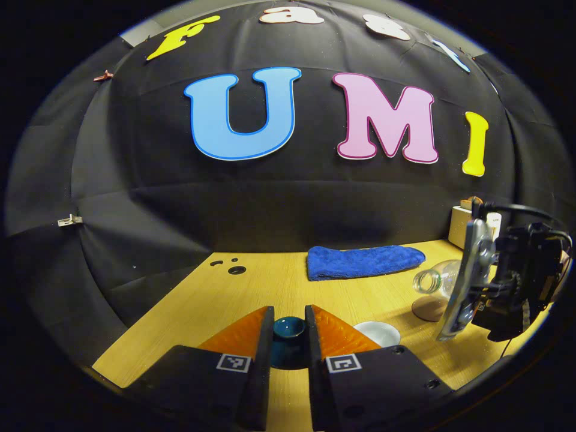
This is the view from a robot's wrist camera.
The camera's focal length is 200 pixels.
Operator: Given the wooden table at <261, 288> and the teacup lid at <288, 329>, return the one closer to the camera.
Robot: For the wooden table at <261, 288> versus the teacup lid at <288, 329>, closer to the camera is the teacup lid.
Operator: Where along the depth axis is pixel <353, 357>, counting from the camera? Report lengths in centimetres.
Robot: In camera coordinates, pixel <353, 357> has a depth of 6.1 centimetres.
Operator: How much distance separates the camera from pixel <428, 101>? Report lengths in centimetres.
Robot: Along the camera's viewing axis, pixel <428, 101> is 39.5 centimetres out.
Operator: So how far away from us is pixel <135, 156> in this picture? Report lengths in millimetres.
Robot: From where the picture was taken, pixel <135, 156> is about 477 millimetres away.
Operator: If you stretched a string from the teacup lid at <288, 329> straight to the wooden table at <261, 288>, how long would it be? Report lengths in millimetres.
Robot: Going straight from the teacup lid at <288, 329> to the wooden table at <261, 288> covers 358 millimetres.
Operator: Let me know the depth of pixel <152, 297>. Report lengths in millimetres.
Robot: In this image, the depth of pixel <152, 297> is roughly 455 millimetres.
